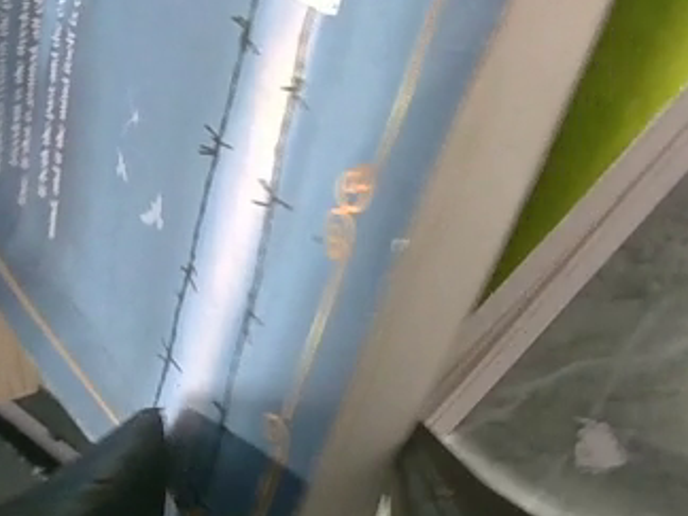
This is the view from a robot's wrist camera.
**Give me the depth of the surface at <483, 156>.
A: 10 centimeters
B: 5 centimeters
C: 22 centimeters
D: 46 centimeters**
A

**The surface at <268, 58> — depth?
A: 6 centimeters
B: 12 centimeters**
B

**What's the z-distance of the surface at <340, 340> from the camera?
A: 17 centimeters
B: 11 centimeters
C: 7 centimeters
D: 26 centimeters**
B

